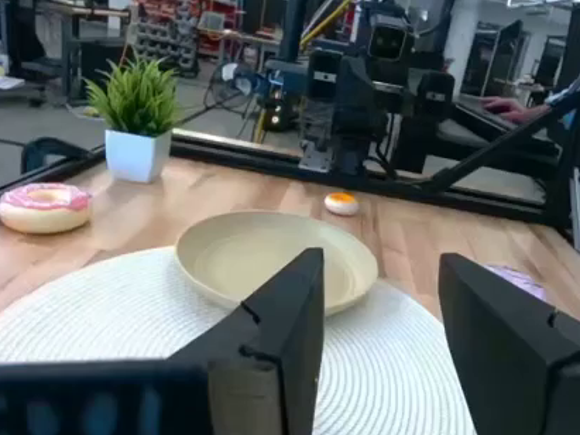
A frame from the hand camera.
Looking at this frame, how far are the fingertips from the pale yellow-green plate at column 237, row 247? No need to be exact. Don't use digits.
thirty-eight centimetres
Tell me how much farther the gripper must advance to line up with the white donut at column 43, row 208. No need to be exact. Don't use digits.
twenty-nine centimetres
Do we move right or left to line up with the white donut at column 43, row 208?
left
